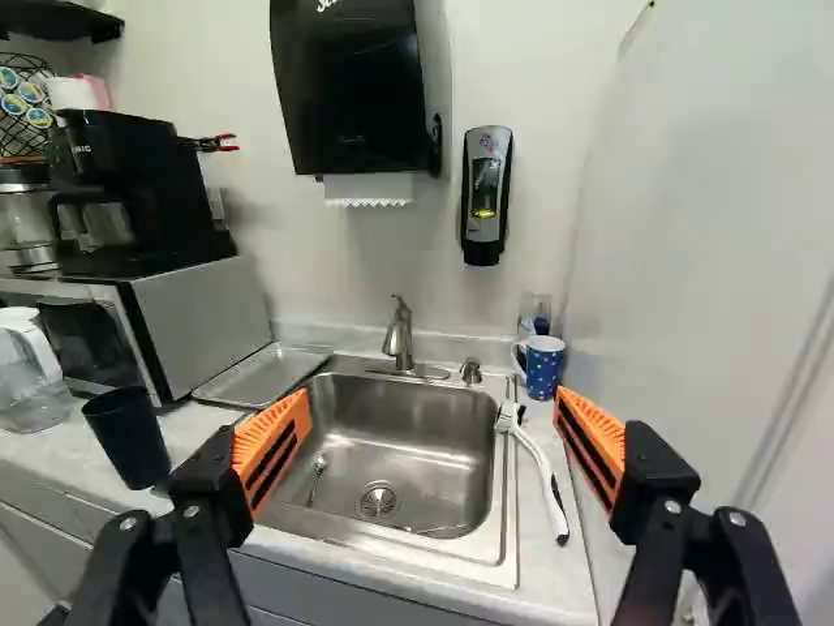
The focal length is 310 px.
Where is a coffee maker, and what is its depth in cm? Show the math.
Pixel: (132, 215)
Opposite edges: (140, 117), (143, 274)
Apparent size = √((143 - 140)² + (274 - 117)²) = 157 px
Real size ≈ 33.3 cm
Distance = focal length · real size / apparent size = 310 · 33.3 / 157 = 65.8 cm
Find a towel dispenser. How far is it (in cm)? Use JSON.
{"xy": [345, 55], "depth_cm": 54.2}
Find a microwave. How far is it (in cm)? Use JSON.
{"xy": [166, 331], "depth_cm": 70.9}
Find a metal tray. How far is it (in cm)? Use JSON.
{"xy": [265, 377], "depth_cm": 88.7}
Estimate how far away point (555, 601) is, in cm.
38.2
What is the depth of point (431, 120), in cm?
59.6
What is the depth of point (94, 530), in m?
0.59
